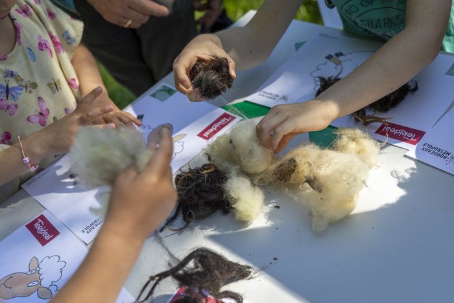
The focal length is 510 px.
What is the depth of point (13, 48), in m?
0.694
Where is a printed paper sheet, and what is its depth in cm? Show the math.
Position in the image: (88, 201)
Endpoints: (47, 209), (238, 117)
Size in the image = √((238 − 47)² + (209 − 117)²) = 212 px
Physical size ≈ 28.6 cm
Distance = focal length × physical size / size in the image = 510 × 28.6 / 212 = 68.8 cm
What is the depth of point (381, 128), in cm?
66.4
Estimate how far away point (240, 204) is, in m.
0.587
